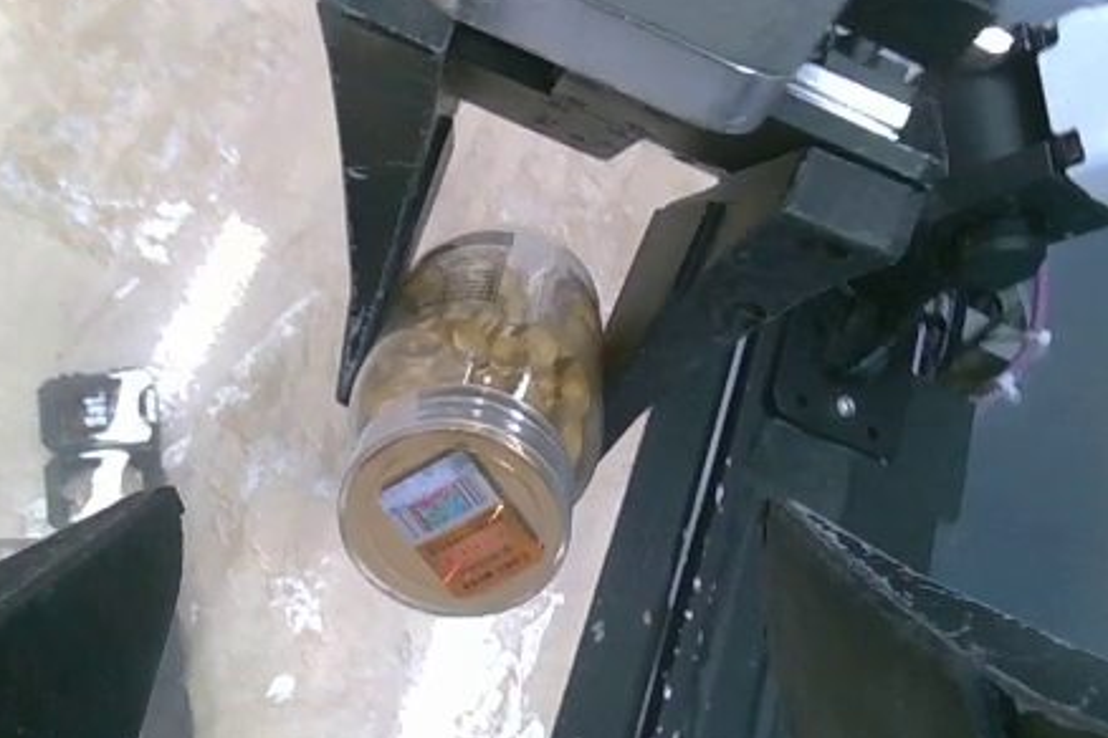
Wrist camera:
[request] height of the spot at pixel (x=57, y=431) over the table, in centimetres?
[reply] 2
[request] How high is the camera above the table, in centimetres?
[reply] 40
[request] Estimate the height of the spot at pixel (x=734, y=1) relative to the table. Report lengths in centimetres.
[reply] 33
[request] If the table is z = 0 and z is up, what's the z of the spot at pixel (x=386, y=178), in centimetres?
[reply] 23
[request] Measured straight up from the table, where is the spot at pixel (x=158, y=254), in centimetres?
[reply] 0
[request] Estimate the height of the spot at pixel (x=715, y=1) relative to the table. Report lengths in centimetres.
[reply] 33
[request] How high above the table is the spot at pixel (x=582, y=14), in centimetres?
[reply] 32
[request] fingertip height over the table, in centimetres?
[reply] 25
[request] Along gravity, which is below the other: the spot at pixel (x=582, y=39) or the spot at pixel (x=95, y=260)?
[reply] spot at pixel (x=95, y=260)
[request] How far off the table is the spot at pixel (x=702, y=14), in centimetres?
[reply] 32
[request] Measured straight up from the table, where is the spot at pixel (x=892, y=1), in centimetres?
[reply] 33
